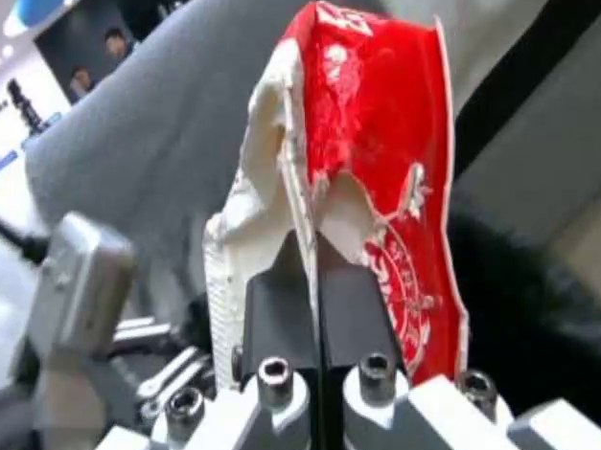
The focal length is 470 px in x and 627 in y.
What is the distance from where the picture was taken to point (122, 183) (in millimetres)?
491

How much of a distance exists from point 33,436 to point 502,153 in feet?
2.335

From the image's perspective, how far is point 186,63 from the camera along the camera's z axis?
1.670 feet

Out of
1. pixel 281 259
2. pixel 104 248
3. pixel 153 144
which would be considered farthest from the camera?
pixel 153 144

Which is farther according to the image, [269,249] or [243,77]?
[243,77]

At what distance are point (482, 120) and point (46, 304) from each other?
66.1 centimetres

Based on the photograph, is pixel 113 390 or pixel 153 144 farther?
pixel 153 144

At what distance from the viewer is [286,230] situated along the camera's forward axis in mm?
124

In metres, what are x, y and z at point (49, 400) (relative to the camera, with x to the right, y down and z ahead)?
(-0.113, 0.059, 0.207)

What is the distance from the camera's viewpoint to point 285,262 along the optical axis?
12.2cm

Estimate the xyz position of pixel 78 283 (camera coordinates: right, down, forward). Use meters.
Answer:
(-0.100, 0.020, 0.207)

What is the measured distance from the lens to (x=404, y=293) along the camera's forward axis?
13.5 centimetres

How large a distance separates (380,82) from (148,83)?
0.426m

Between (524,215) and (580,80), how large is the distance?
0.597 feet

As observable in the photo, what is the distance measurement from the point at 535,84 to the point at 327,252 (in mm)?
746

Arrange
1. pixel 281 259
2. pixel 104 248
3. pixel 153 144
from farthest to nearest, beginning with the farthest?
pixel 153 144
pixel 104 248
pixel 281 259

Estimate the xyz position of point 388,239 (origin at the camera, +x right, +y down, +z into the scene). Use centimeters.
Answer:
(2.5, 0.3, 13.5)

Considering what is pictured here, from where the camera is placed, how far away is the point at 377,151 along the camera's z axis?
0.136m

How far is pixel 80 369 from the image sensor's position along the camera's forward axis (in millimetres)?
220

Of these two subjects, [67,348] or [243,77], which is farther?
[243,77]

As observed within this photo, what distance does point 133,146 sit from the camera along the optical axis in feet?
1.630

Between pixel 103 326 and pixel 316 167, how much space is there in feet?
0.466

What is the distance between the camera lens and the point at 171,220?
0.498 m
